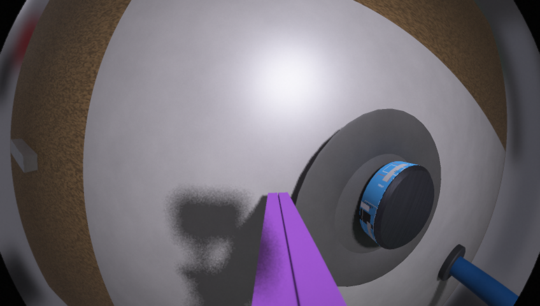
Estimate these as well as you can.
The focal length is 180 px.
Query: Which of these is closer to the viewer: the plate at 346,187 or the can at 397,204?
Result: Going with the can.
Query: Which object lies further away from the lens, the spot at pixel 454,122 or the spot at pixel 272,72?
Result: Looks like the spot at pixel 454,122.
Query: Tell me the distance from the viewpoint to the spot at pixel 390,72. Measure in centimetres. A rough figure will do.
Result: It's about 15cm away.
Query: the depth at the spot at pixel 398,64? Measure in centimetres. A rough figure will do.
Result: 15cm from the camera.
Query: What's the camera's distance to the spot at pixel 311,14? Measure in centimetres. A rough figure will do.
Result: Looks like 14cm.
Query: What distance is the spot at pixel 442,242 from the camera at? Measure in centimetres. A rough figure will do.
Result: It's roughly 18cm from the lens.
